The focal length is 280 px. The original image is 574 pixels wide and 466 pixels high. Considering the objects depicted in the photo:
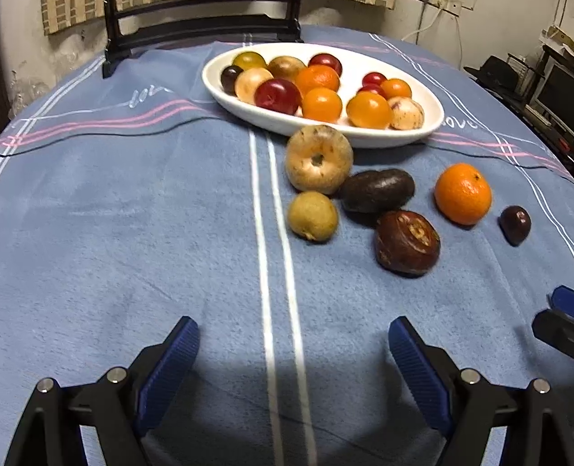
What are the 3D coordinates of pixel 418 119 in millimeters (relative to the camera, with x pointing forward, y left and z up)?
(224, -122, 108)

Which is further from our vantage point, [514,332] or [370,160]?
[370,160]

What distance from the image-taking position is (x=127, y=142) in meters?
0.21

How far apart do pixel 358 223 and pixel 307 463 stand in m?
0.14

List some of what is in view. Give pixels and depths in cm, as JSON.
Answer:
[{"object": "white oval dish", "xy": [383, 138], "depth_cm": 18.6}, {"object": "desk", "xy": [112, 227], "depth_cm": 15.2}, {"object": "brown wrinkled fruit", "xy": [407, 243], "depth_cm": 13.8}, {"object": "dark oblong fruit", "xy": [376, 189], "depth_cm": 15.0}, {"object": "tan round fruit", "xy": [318, 159], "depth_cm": 17.0}, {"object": "small yellow-green fruit", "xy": [313, 215], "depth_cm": 14.7}]

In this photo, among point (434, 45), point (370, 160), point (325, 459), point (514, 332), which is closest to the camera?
point (325, 459)

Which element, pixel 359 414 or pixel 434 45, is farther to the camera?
pixel 434 45

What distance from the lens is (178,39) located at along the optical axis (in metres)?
0.40

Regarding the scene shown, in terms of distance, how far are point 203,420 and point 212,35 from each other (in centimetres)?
55.7

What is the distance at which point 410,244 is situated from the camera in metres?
0.14

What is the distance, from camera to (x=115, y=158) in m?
0.19

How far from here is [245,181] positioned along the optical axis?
0.612 feet

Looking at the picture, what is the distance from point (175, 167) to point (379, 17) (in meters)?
1.21

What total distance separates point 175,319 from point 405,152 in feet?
0.73

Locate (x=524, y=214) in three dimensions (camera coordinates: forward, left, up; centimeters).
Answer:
(16.3, -19.0, 1.7)

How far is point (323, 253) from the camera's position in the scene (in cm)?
15.4

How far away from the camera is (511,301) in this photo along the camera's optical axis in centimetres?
13.8

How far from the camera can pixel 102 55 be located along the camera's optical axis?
1.303 ft
